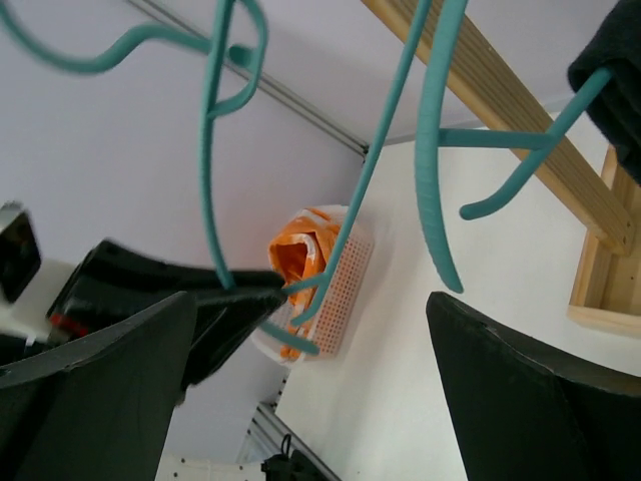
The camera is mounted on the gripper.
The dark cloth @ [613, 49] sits 14.6 centimeters from the gripper's fingertips.
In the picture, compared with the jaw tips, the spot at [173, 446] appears lower.
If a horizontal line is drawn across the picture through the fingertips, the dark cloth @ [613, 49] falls above it.
